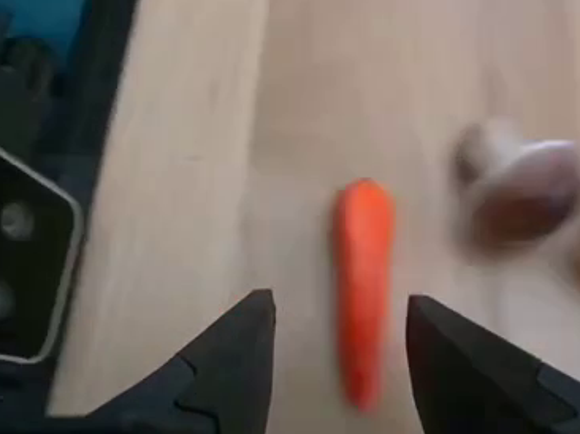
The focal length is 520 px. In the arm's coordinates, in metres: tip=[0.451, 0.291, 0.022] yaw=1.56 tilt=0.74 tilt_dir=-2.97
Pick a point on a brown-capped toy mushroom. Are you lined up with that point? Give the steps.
Brown-capped toy mushroom: pixel (517, 187)
Spot straight below the gripper: (353, 325)
Error right in the picture ≈ 0.039 m
Error up in the picture ≈ 0.027 m
Picture right, in the arm's axes = (cos(yaw), sin(yaw)) = (cos(1.56), sin(1.56)) = (0.011, 1.000)
Picture up, in the arm's axes = (-sin(yaw), cos(yaw)) = (-1.000, 0.011)
Move = error right · picture right + error up · picture up = 0.039 · (0.011, 1.000) + 0.027 · (-1.000, 0.011) = (-0.027, 0.039) m
New position = tip + move = (0.451, 0.291) + (-0.027, 0.039) = (0.424, 0.330) m
Length of the move = √((-0.027)² + 0.039²) = 0.047 m
Lined up (within 0.02 m)? 0.047 ≥ 0.02, so no
